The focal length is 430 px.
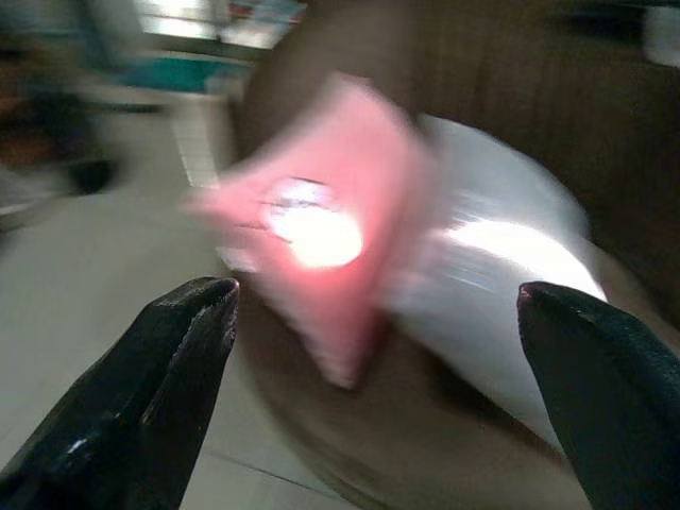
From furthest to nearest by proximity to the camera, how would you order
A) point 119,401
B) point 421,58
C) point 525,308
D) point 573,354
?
point 421,58 → point 525,308 → point 573,354 → point 119,401

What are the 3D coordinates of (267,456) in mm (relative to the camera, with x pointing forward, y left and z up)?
(849, 149, -396)

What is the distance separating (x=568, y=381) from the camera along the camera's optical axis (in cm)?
8.4

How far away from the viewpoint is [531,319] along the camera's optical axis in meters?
0.099

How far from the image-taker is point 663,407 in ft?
0.202

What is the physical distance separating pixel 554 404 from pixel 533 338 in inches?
0.57

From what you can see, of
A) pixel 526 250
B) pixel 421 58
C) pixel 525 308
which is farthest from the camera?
pixel 421 58

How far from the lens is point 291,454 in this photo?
0.850m

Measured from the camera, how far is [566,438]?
0.086 meters

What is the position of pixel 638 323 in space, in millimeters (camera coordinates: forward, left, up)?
(75, -51, -12)

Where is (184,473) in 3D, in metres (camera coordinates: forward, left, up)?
(0.076, 0.028, -0.038)

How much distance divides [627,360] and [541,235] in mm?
408

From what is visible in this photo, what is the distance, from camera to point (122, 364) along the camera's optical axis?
6.6 cm

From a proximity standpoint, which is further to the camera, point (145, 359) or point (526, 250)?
point (526, 250)

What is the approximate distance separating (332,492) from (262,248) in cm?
57.3

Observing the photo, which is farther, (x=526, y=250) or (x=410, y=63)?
(x=410, y=63)

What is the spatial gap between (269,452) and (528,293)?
86.4 centimetres

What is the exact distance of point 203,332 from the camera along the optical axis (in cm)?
7.9

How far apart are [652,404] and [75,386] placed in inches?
3.29

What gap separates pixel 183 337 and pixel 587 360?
2.76 inches

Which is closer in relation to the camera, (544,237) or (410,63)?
(544,237)

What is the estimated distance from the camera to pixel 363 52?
75.1 cm

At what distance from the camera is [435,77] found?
0.756m
